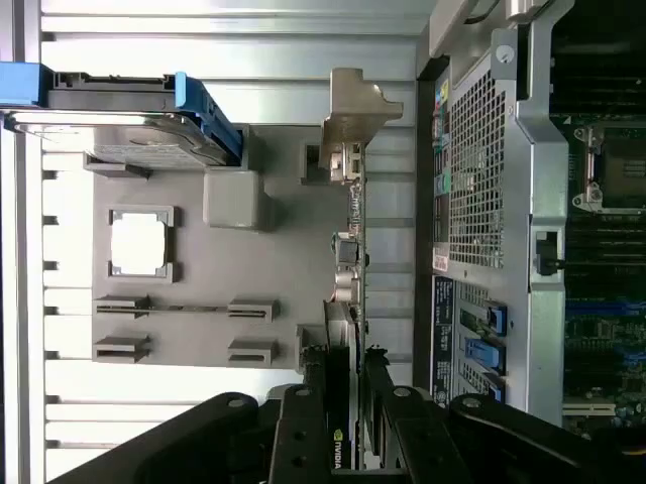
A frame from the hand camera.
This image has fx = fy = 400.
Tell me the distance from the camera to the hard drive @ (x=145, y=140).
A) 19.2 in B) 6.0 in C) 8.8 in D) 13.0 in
C)
